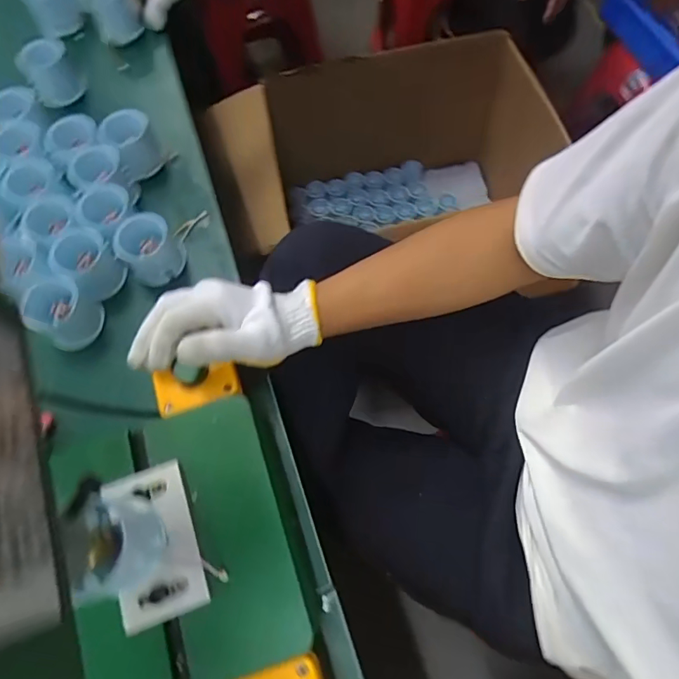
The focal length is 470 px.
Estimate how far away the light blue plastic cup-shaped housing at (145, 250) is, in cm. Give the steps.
Opposite edges: (125, 219), (173, 280)
Physical span ≈ 7.9 cm
Span in pixels = √((173 - 125)² + (280 - 219)²) = 78 px
Depth = focal length · physical span / span in pixels = 470 · 7.9 / 78 = 47.6 cm
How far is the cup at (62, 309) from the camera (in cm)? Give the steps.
Opposite edges: (26, 289), (97, 338)
Physical span ≈ 8.6 cm
Span in pixels = √((97 - 26)² + (338 - 289)²) = 86 px
Depth = focal length · physical span / span in pixels = 470 · 8.6 / 86 = 47.0 cm
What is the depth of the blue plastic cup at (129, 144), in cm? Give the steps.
Opposite edges: (110, 114), (159, 171)
Physical span ≈ 8.5 cm
Span in pixels = √((159 - 110)² + (171 - 114)²) = 75 px
Depth = focal length · physical span / span in pixels = 470 · 8.5 / 75 = 53.3 cm
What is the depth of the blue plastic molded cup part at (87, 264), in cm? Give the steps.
Opposite edges: (55, 237), (123, 285)
Physical span ≈ 8.4 cm
Span in pixels = √((123 - 55)² + (285 - 237)²) = 83 px
Depth = focal length · physical span / span in pixels = 470 · 8.4 / 83 = 47.6 cm
